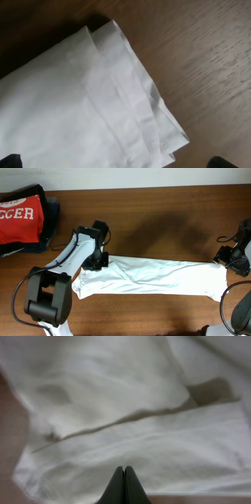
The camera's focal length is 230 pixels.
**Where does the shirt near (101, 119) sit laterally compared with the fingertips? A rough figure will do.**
Around 1 centimetre left.

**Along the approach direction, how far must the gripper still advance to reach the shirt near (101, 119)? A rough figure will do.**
7 centimetres ahead.

